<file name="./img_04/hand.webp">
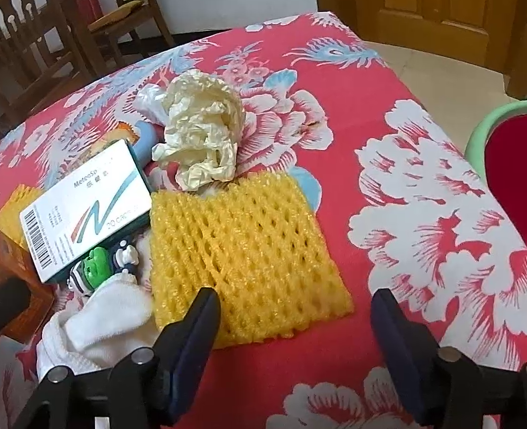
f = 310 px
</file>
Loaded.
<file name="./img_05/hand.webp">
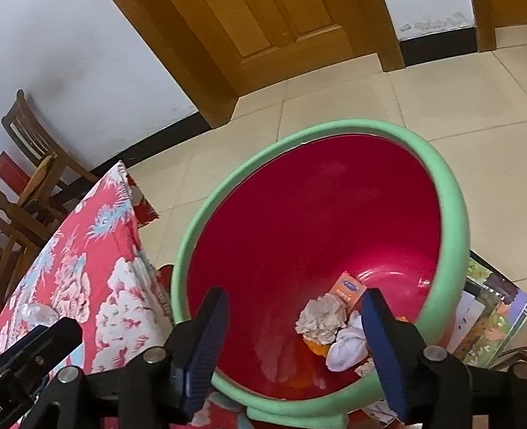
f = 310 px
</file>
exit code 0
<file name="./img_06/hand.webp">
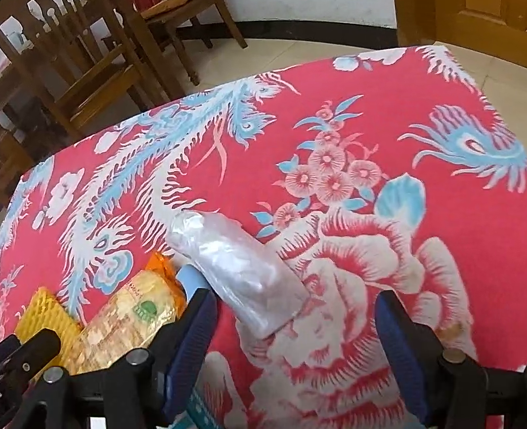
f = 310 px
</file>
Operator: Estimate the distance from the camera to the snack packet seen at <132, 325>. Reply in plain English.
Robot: The range from the camera to the snack packet seen at <132, 325> is 5.6 inches.
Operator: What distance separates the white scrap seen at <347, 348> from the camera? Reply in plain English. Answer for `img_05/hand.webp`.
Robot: Looking through the camera, the white scrap seen at <347, 348> is about 13.2 inches away.
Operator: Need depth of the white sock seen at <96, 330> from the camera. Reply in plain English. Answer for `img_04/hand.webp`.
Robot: Along the camera's viewing axis, the white sock seen at <96, 330> is 4.0 inches out.
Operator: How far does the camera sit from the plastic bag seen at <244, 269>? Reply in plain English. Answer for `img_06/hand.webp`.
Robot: Relative to the camera, the plastic bag seen at <244, 269> sits at a depth of 5.1 inches.
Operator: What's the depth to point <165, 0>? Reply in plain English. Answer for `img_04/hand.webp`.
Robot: The picture puts point <165, 0> at a depth of 59.0 inches.
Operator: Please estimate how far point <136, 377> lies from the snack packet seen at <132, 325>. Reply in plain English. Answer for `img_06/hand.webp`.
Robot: Measured point to point, point <136, 377> and the snack packet seen at <132, 325> are 3.2 inches apart.
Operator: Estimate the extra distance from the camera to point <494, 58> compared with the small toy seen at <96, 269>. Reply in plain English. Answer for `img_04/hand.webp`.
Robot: Taking the small toy seen at <96, 269> as the reference, point <494, 58> is farther away by 33.8 inches.
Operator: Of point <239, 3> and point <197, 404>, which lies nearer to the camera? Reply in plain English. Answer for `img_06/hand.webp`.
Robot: Comparing point <239, 3> with point <197, 404>, the nearer to the camera is point <197, 404>.
